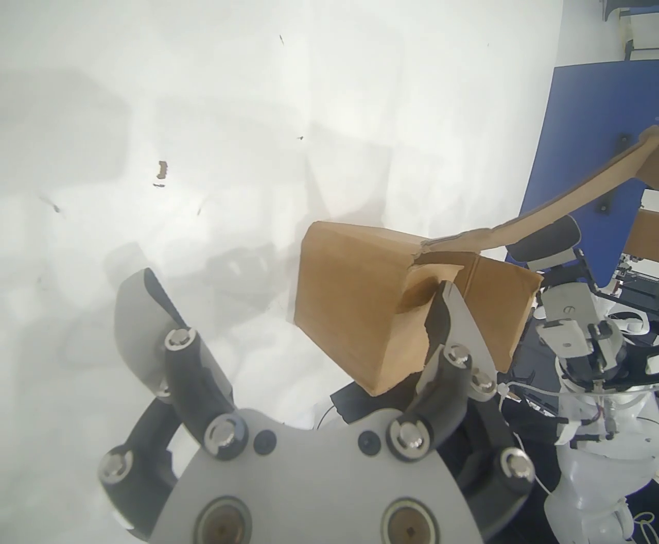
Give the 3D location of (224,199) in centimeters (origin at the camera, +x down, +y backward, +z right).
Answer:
(-3.8, -13.1, -5.1)

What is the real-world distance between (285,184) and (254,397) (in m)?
0.16

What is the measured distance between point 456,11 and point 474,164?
5.62 inches

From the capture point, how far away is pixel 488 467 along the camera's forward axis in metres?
0.06

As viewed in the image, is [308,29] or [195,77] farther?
[308,29]

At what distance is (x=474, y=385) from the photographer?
0.08 m

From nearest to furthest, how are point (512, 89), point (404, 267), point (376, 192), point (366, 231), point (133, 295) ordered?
1. point (133, 295)
2. point (404, 267)
3. point (366, 231)
4. point (376, 192)
5. point (512, 89)

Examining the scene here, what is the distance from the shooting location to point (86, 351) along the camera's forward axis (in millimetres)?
113

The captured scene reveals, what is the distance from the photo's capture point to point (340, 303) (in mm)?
144

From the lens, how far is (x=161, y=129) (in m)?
0.10

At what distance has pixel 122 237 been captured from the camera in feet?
0.36

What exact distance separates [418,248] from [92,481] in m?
0.23

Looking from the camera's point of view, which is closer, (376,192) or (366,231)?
(366,231)

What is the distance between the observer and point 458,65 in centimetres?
20.6

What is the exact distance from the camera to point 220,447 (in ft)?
0.18

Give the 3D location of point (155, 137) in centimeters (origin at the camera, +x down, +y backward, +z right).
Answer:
(-5.9, -10.5, -7.3)

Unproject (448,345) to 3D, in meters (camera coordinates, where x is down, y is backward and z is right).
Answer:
(0.027, -0.088, 0.046)

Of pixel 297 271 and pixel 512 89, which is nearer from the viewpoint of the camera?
pixel 297 271

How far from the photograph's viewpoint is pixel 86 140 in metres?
0.09

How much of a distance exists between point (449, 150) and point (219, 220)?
22.7cm

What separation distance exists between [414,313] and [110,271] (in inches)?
5.92

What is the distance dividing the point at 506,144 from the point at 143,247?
1.335ft

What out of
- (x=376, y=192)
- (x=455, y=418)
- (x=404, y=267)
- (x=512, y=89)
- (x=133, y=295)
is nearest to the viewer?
(x=455, y=418)
